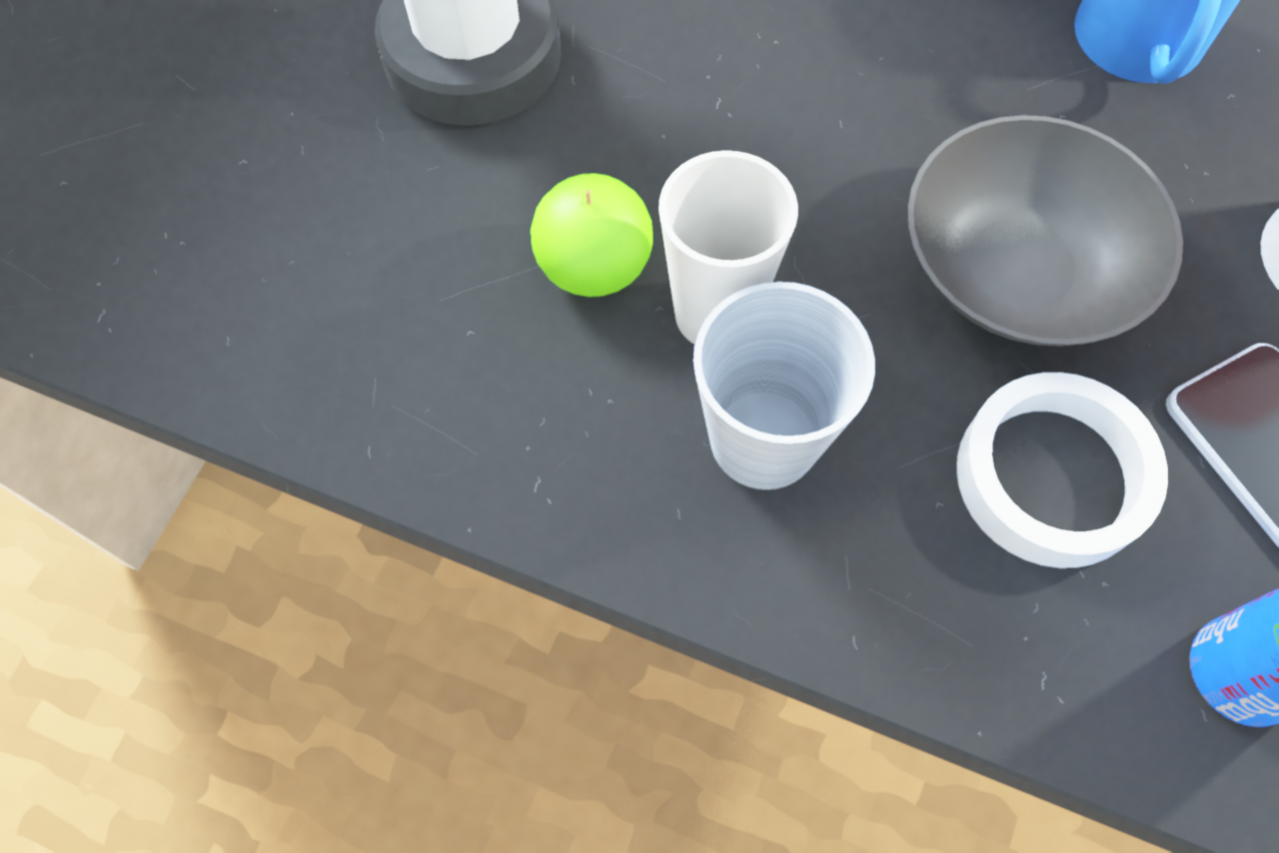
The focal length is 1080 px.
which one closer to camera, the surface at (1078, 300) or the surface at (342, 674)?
The surface at (1078, 300)
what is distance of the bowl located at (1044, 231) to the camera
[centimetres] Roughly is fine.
62 cm
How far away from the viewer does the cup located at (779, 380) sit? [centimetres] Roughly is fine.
57 cm
